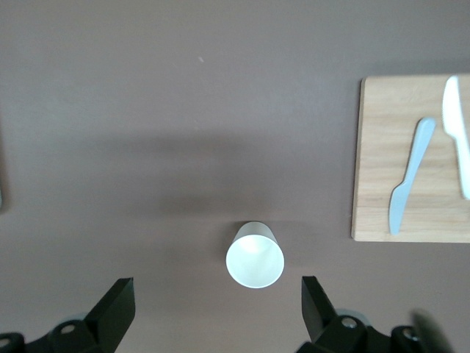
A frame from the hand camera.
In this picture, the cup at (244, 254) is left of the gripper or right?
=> right
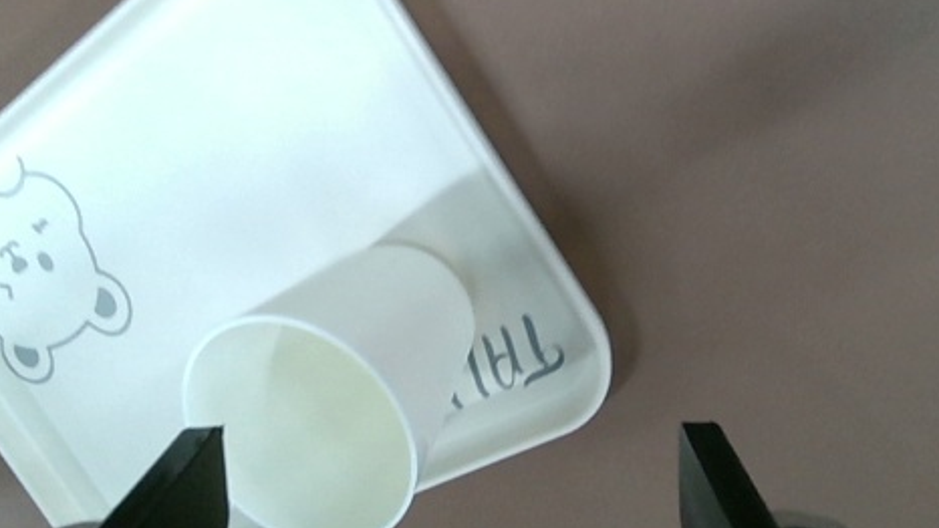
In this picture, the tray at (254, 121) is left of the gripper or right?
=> left
